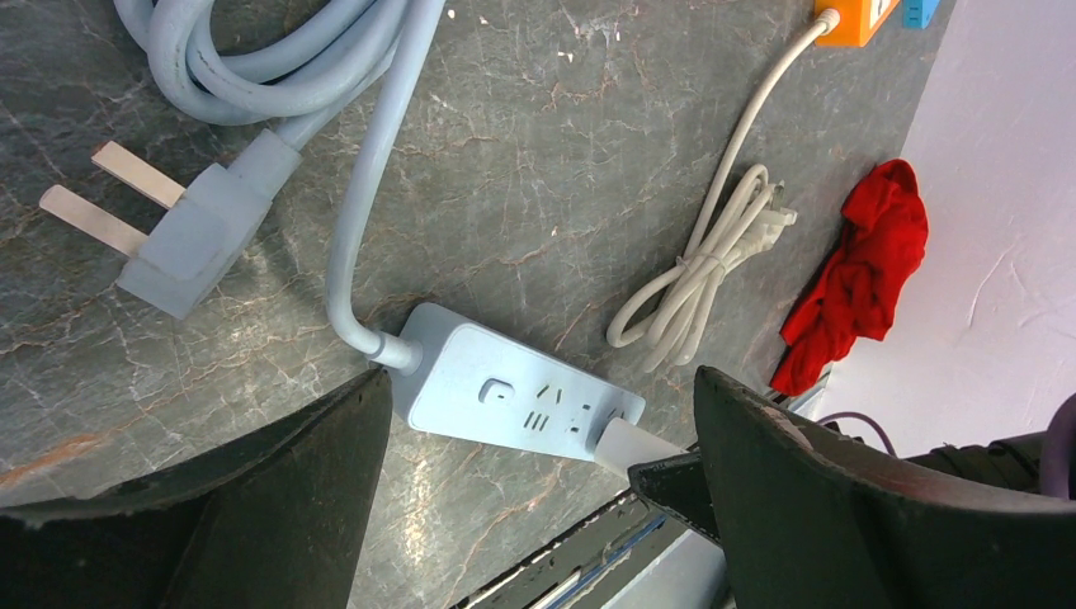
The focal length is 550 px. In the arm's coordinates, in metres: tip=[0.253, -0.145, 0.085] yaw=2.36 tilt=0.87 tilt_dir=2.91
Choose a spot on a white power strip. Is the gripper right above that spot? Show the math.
White power strip: pixel (491, 392)
Where the gripper would land: (386, 289)
Gap right in the picture ≈ 0.023 m
Gap up in the picture ≈ -0.043 m
Picture right, in the arm's axes = (cos(yaw), sin(yaw)) = (cos(2.36), sin(2.36)) = (-0.710, 0.704)
Picture up, in the arm's axes = (-sin(yaw), cos(yaw)) = (-0.704, -0.710)
Move = gap right · picture right + gap up · picture up = 0.023 · (-0.710, 0.704) + (-0.043) · (-0.704, -0.710) = (0.014, 0.047) m
Target = tip + move = (0.253, -0.145) + (0.014, 0.047) = (0.267, -0.098) m
Distance to move = √(0.014² + 0.047²) = 0.049 m
Lined up (within 0.02 m)? 0.049 ≥ 0.02, so no
